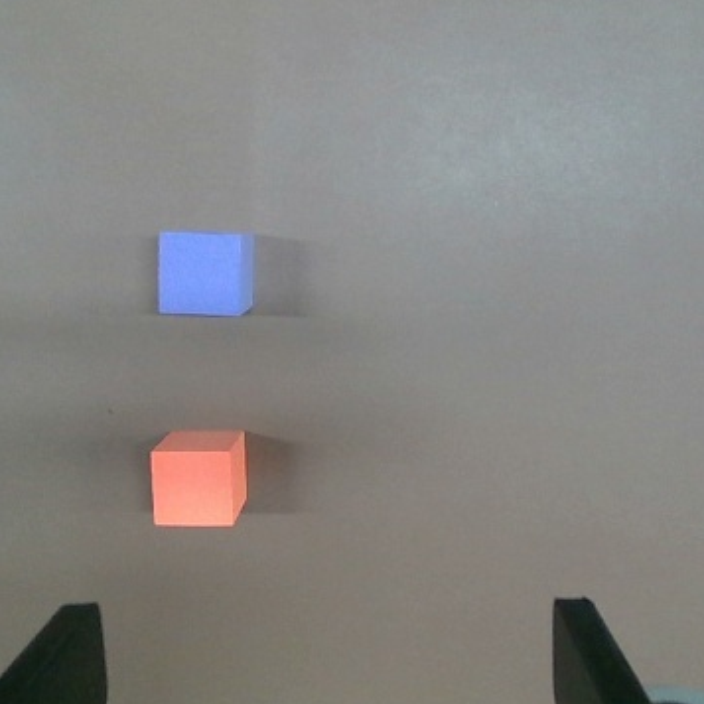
Looking at the wrist feed, should the fingers be moved up or down to point at the sky-blue block near (206, 269)?
A) up B) down
-> A)
distance left right from fingers to the sky-blue block near (206, 269)?
A) left 4.4 inches B) right 4.4 inches
-> A)
What's the forward offset of the sky-blue block near (206, 269) from the fingertips along the tool axis?
A) 23.6 inches B) 10.7 inches C) 15.9 inches
-> C)
